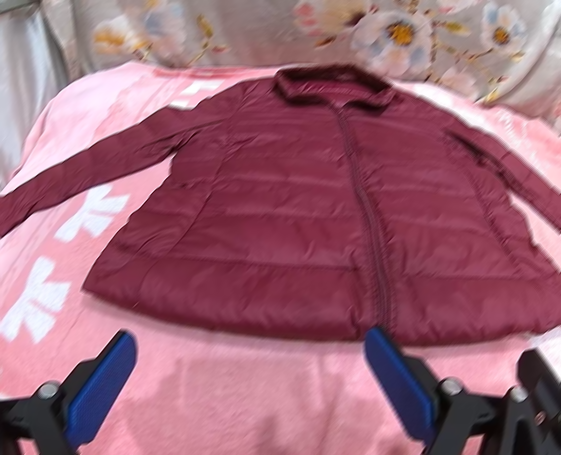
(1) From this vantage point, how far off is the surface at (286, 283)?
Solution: approximately 21.0 cm
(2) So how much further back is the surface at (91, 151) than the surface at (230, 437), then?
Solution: approximately 27.2 cm
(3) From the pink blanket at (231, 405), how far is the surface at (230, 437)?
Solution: approximately 2.4 cm
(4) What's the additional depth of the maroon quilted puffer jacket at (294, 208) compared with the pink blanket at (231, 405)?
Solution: approximately 11.4 cm
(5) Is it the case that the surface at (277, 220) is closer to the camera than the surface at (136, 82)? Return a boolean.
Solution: true
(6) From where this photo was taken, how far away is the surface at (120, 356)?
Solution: approximately 8.2 cm
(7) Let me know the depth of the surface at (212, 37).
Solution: approximately 56.0 cm
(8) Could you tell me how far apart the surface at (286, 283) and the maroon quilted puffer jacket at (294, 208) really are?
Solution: approximately 9.2 cm
